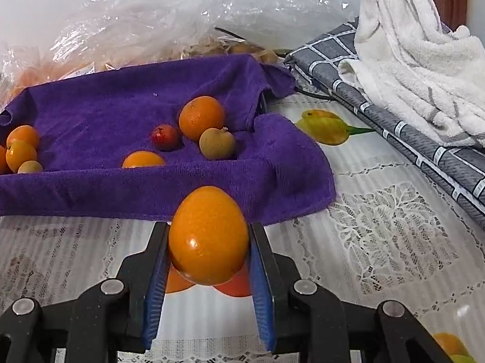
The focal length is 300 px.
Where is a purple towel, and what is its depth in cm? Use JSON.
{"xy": [91, 120], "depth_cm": 32.4}
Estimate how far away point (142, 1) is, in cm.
38.1
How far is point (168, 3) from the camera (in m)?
0.378
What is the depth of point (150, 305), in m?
0.073
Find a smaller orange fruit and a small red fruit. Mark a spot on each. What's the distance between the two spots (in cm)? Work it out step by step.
Smaller orange fruit: pixel (139, 159), depth: about 20.8 cm
Small red fruit: pixel (166, 138), depth: about 25.0 cm
Gap in the image plane: about 2.2 cm
Depth gap = 25.0 - 20.8 = 4.2 cm
Straight-line distance = sqrt(gap in the image plane^2 + depth gap^2) = sqrt(2.2^2 + 4.2^2) = 4.7 cm
